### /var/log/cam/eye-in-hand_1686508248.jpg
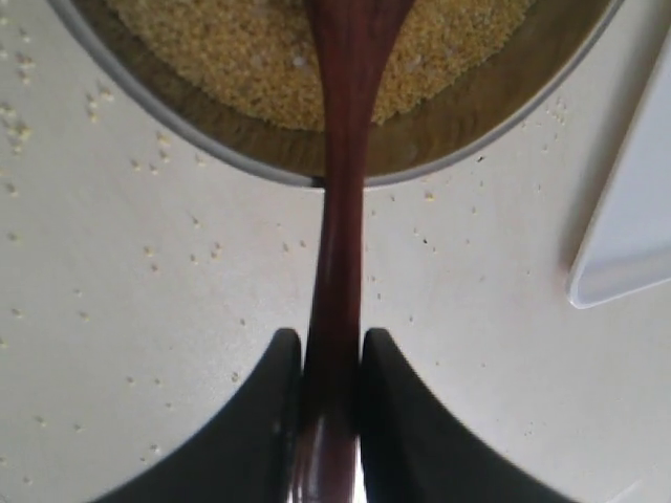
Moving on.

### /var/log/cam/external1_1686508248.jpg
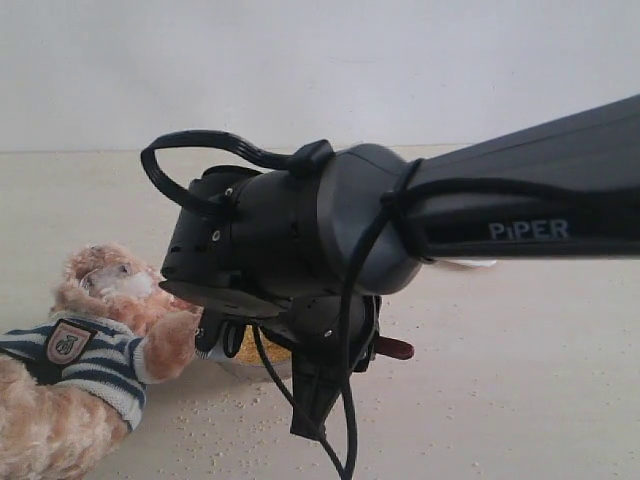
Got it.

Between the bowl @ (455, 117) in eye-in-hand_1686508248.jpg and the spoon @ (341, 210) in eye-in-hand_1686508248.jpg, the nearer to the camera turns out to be the spoon.
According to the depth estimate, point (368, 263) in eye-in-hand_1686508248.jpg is twenty-two centimetres from the camera.
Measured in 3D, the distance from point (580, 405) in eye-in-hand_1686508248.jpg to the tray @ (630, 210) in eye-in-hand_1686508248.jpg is twenty-one centimetres.
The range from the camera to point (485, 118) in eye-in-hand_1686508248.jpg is thirteen centimetres.
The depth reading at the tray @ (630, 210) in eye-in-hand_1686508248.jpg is thirty centimetres.
